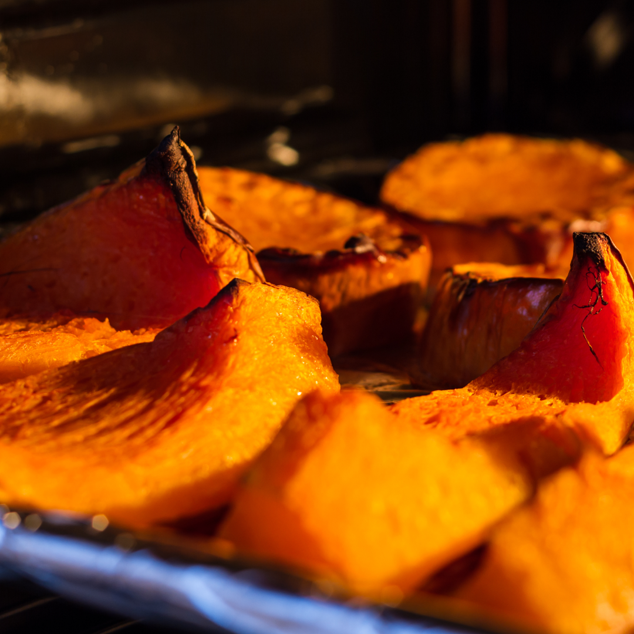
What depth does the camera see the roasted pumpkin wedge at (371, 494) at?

Approximately 9.9 inches.

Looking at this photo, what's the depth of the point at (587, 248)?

11.9 inches.

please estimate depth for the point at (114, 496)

Depth: 10.4 inches.

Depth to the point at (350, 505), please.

Maybe 9.8 inches.

